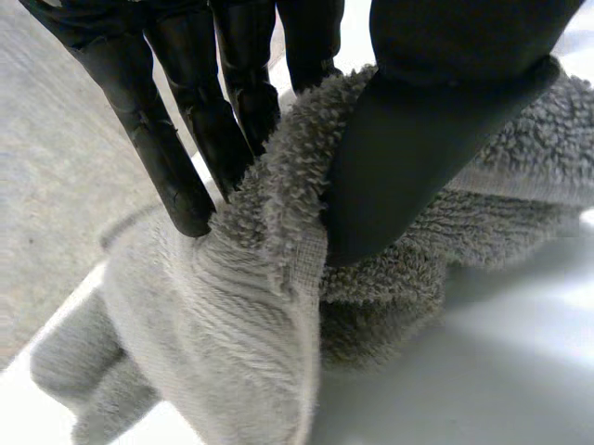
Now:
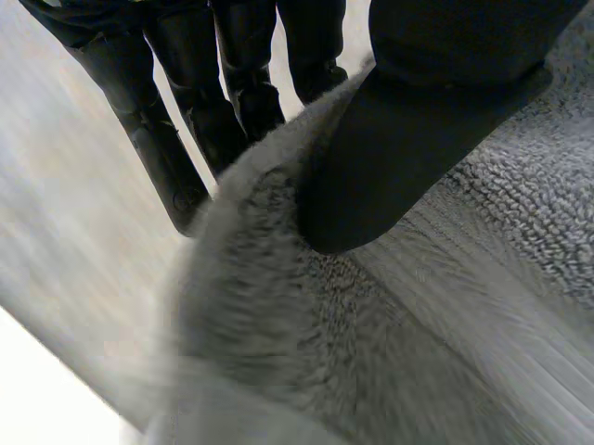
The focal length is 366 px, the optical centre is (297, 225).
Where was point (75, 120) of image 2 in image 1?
out of view
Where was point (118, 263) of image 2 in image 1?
out of view
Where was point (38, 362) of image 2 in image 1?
out of view
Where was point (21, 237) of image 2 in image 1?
out of view
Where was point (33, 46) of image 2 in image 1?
out of view
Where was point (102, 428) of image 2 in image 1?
out of view
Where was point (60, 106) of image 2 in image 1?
out of view
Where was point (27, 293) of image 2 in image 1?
out of view
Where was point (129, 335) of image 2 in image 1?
out of view
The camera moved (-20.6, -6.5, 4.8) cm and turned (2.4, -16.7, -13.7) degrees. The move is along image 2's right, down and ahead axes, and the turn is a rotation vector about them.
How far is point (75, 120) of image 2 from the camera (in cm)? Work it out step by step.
Match in image 1: out of view, so can't triangulate
Depth ≈ 49.7 cm
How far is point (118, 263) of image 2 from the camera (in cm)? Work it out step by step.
Match in image 1: out of view, so can't triangulate
Depth ≈ 54.0 cm
